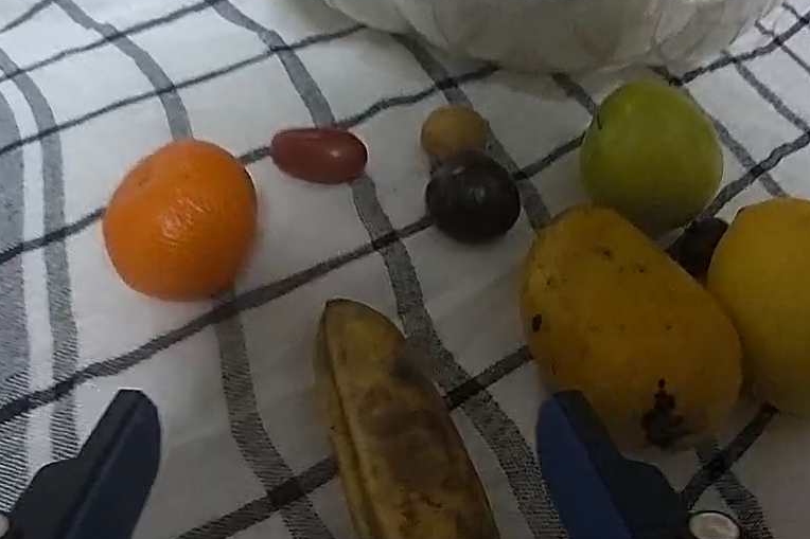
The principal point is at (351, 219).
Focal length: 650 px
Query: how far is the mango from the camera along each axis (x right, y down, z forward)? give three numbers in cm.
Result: (6.5, 2.1, 14.2)
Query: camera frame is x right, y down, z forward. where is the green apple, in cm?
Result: (9.0, -2.2, 17.9)
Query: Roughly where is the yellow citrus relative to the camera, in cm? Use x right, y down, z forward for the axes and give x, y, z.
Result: (11.1, 1.9, 13.2)
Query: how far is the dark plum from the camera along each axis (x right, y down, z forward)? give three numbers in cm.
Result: (3.7, -1.0, 19.5)
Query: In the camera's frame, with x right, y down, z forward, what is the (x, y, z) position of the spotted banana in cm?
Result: (1.4, 5.2, 12.8)
